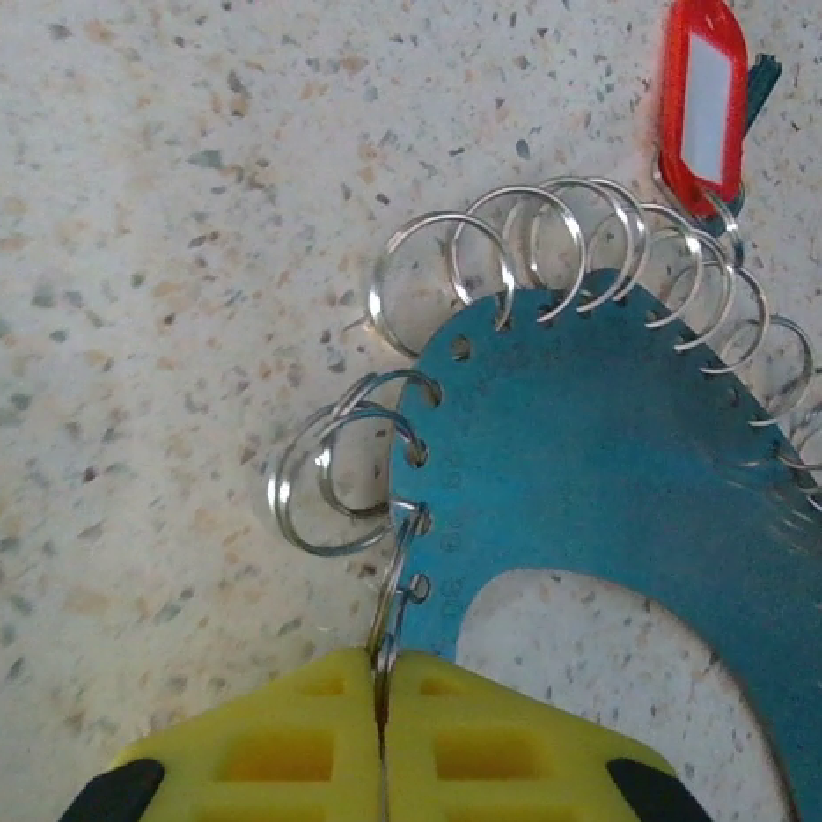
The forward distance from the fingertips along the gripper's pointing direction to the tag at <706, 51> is 9.5cm.
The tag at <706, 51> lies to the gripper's right.
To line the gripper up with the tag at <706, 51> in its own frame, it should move 6.8cm right and 8.0cm up.
